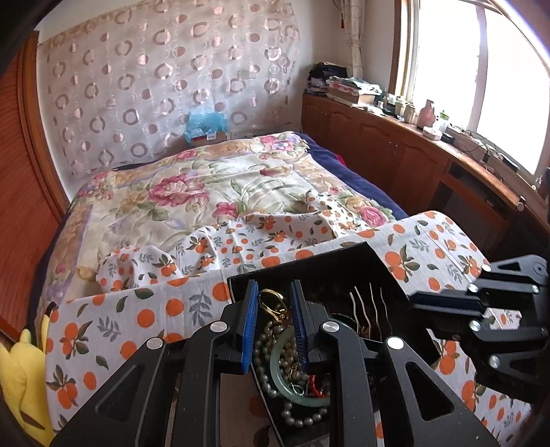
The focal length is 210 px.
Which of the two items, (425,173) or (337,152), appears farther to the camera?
(337,152)

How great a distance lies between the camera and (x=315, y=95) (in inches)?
64.79

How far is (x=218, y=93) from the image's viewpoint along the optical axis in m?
1.476

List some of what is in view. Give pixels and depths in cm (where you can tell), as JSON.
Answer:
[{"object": "green jade bangle", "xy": [292, 392]}, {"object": "gold ring", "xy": [272, 306]}, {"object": "orange-print cloth", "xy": [138, 309], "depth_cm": 17.7}, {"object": "black jewelry box", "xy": [344, 261], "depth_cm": 17.7}, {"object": "floral quilt", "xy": [206, 186], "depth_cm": 85.9}, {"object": "pearl necklace", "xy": [265, 358]}]

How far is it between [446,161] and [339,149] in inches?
37.43

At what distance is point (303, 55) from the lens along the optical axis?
1.441m

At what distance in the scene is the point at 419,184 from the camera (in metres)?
1.067

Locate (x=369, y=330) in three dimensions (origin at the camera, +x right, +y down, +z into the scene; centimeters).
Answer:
(7.7, 7.8, 14.6)

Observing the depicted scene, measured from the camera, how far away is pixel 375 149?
4.236 ft

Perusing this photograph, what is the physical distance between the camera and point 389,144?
1.167 meters

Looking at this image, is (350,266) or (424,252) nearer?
(350,266)

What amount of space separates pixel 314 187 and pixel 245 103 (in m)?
1.289

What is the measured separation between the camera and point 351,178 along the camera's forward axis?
3.104 ft

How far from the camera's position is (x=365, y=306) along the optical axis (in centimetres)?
15.9

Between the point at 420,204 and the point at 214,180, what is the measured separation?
1.207m

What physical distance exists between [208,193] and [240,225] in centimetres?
25.5

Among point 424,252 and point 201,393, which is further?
point 424,252

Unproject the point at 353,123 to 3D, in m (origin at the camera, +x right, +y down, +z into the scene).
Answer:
(0.607, -0.846, 1.380)
